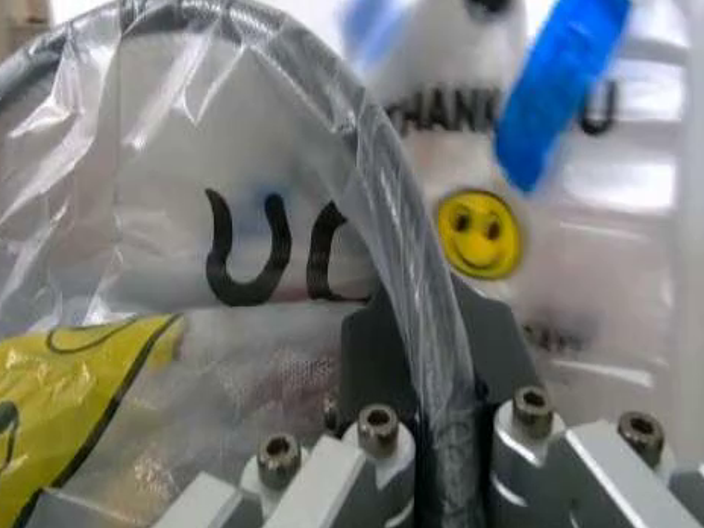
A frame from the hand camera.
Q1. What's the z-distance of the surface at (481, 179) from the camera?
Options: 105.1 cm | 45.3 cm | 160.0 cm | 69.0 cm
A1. 45.3 cm

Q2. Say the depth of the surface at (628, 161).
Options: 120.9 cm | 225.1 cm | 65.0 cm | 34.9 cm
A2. 34.9 cm

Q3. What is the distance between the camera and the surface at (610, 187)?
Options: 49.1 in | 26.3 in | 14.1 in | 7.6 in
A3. 14.1 in

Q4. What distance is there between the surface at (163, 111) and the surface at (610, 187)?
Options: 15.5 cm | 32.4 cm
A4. 32.4 cm

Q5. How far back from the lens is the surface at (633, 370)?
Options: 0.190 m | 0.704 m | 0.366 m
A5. 0.366 m

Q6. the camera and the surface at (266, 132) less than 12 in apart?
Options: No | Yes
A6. Yes

